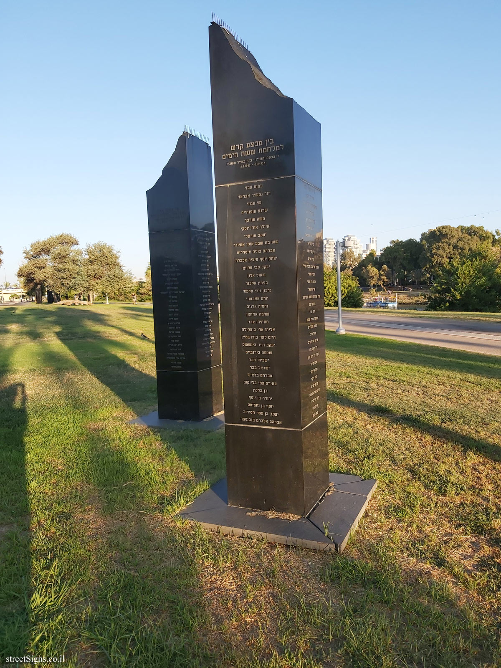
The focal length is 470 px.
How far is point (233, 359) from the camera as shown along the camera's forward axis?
421cm

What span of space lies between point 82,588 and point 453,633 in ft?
7.71

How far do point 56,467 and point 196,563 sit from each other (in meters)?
2.70

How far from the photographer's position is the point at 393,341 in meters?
16.3

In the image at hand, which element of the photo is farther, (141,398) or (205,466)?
(141,398)

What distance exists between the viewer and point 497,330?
19.7 meters

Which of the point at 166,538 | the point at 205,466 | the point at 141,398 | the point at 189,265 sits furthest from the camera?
the point at 141,398

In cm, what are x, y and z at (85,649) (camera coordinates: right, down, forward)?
(-94, 180, 267)

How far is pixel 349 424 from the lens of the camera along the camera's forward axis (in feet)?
22.3

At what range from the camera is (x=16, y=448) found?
19.8ft

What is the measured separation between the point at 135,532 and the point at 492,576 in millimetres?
2716

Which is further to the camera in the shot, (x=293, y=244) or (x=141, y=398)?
(x=141, y=398)

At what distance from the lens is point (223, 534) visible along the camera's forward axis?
3.92 metres

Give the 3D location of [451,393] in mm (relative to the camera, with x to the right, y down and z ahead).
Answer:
(3661, 1076, 8516)

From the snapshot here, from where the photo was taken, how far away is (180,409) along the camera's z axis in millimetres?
7699

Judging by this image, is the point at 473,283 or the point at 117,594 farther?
the point at 473,283

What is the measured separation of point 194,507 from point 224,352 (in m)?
1.47

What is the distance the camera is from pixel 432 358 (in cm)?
1248

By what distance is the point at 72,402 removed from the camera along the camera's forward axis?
8.53 metres

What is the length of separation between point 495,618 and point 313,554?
1.25 m

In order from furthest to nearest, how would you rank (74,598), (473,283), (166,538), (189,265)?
1. (473,283)
2. (189,265)
3. (166,538)
4. (74,598)

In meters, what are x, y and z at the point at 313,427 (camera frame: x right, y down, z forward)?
(0.57, 0.85, 4.25)

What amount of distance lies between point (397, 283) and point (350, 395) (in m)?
71.1
